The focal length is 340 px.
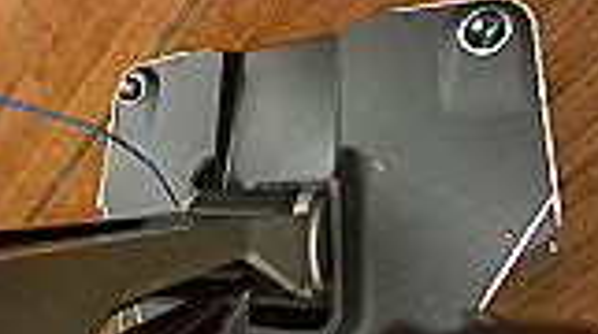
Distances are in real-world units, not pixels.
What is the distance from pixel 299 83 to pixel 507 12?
0.280 meters

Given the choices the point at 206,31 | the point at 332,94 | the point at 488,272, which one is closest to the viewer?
the point at 488,272

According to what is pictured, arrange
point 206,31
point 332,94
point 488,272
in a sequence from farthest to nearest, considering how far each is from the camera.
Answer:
1. point 206,31
2. point 332,94
3. point 488,272

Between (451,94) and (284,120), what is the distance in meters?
0.234

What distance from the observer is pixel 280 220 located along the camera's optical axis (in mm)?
301

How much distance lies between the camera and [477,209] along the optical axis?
374mm

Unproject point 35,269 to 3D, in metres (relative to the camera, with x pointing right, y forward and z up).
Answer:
(-0.104, 0.134, -0.041)

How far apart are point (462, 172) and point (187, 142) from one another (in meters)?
0.392

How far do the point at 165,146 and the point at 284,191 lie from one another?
27.2cm

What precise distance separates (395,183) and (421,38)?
19.0 cm

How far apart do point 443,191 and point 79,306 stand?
1.173 feet

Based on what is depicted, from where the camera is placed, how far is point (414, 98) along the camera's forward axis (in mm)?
416

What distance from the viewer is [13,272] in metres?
0.128

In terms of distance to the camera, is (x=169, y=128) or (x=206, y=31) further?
(x=206, y=31)

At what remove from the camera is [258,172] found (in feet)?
1.659

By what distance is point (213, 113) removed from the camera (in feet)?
1.709

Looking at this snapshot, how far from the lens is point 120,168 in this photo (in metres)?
0.561

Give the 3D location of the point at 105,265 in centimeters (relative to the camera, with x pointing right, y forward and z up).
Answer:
(-9.0, 15.8, -4.6)

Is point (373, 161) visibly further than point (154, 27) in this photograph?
No

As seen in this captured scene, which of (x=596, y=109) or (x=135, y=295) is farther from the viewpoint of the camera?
(x=596, y=109)

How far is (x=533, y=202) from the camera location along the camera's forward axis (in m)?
0.357

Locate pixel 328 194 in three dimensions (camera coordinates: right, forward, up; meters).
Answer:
(0.034, 0.384, -0.032)

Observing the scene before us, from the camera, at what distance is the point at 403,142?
0.409m
